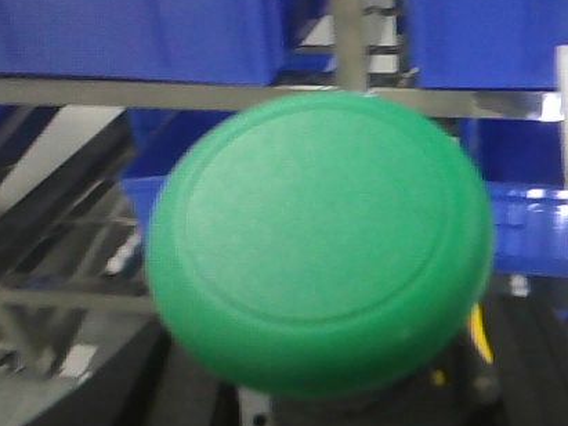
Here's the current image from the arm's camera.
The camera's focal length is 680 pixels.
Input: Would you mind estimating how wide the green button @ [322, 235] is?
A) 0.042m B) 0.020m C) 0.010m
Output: A)
